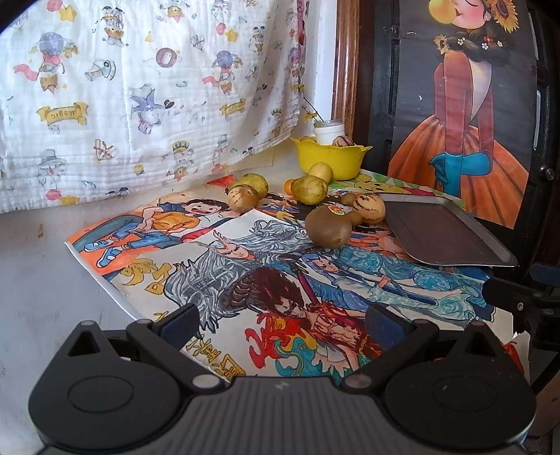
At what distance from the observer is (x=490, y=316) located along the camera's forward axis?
19.1 centimetres

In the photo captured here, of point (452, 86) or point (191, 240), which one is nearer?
point (191, 240)

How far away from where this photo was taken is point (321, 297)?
0.227 m

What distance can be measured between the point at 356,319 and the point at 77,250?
0.331 m

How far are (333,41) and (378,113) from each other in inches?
13.25

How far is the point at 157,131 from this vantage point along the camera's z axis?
1.055 feet

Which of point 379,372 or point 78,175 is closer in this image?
point 379,372

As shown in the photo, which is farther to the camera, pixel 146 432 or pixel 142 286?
pixel 142 286

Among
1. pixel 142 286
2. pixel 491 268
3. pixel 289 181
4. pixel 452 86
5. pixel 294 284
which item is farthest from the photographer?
pixel 452 86

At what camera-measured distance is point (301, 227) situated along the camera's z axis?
371 millimetres

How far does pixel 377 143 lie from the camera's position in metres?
0.911

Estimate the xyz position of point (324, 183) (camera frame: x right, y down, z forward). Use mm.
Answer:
(75, -105, 451)

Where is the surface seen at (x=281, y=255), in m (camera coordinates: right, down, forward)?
(-0.001, 0.014, 0.290)

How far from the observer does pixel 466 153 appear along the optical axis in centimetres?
74.6

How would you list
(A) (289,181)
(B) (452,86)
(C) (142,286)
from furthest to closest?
(B) (452,86), (A) (289,181), (C) (142,286)

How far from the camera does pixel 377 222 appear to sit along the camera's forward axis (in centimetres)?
39.6

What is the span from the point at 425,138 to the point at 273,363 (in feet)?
3.180

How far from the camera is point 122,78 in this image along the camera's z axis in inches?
9.68

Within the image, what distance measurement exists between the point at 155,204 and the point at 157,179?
5.6cm

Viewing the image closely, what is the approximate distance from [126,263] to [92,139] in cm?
17.5

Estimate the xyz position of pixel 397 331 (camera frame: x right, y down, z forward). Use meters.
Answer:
(0.050, 0.038, 0.100)

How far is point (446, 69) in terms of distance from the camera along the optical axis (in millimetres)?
649

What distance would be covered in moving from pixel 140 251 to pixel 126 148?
15.0 centimetres
